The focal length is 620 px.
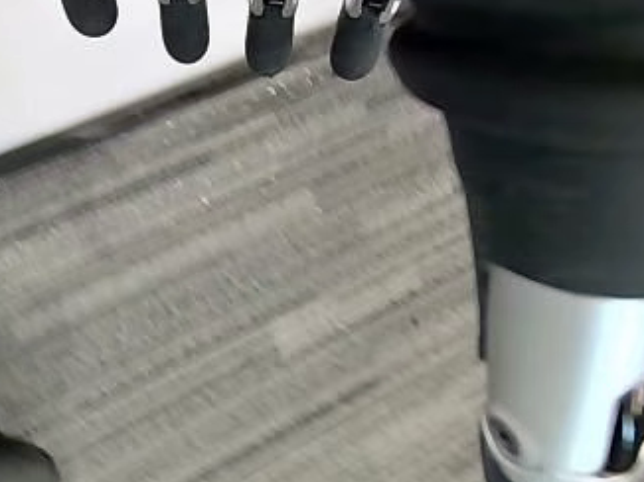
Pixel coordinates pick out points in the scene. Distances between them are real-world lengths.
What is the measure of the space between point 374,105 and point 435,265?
0.176 meters

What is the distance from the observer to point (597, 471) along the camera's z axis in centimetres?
8.9

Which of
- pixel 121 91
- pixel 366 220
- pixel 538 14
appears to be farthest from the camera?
pixel 366 220

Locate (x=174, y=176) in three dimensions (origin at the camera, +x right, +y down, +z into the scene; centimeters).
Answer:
(-14.0, -6.2, 57.1)

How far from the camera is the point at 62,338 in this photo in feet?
1.723

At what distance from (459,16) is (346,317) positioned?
56.3 cm

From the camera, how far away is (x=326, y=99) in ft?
2.072

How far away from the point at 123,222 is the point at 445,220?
32.9 cm

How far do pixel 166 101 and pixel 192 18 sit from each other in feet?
1.408

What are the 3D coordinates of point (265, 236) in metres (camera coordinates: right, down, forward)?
(-0.055, -0.005, 0.597)

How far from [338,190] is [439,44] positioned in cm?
55.9

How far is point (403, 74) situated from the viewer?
7.6 cm

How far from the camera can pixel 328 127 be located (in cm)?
63.0

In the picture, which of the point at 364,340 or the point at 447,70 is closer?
the point at 447,70

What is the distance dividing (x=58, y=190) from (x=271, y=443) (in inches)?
12.08

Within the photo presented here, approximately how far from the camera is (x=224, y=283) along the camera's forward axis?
0.580m

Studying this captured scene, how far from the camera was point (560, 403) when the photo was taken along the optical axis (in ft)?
0.286

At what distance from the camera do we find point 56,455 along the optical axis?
51.7cm

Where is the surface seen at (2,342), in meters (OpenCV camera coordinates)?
(-0.277, 0.089, 0.508)

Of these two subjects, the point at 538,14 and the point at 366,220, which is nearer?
the point at 538,14

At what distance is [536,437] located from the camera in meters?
0.090

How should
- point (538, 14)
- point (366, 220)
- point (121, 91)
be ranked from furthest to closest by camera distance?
point (366, 220) → point (121, 91) → point (538, 14)

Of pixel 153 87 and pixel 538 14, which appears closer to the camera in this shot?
pixel 538 14
